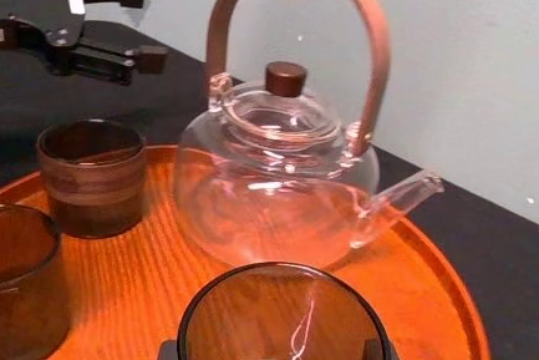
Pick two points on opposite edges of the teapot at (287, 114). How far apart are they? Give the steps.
True size: about 14.1 cm
Opposite edges: (177, 152), (385, 81)
Size in the image = sqrt((385 - 177)^2 + (152 - 81)^2) = 220 px
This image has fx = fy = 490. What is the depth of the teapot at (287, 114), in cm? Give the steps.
Distance = focal length * true size / size in the image = 490 * 14.1 / 220 = 31.4 cm
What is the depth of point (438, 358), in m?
0.279
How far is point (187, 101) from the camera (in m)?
0.574
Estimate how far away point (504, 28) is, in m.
0.406
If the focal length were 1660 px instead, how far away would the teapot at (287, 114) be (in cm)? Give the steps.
Distance = focal length * true size / size in the image = 1660 * 14.1 / 220 = 106.4 cm
